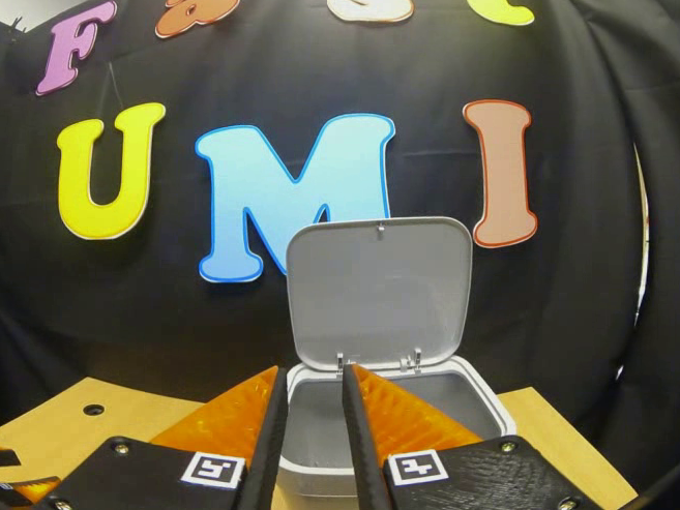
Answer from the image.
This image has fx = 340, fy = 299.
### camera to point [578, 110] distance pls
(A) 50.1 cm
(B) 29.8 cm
A

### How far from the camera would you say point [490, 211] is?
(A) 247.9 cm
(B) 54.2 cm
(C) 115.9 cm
B

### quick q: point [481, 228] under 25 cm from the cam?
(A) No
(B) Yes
A

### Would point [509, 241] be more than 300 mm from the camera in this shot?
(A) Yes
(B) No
A

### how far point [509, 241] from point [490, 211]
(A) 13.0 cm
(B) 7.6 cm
B

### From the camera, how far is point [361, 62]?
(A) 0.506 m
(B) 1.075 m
A

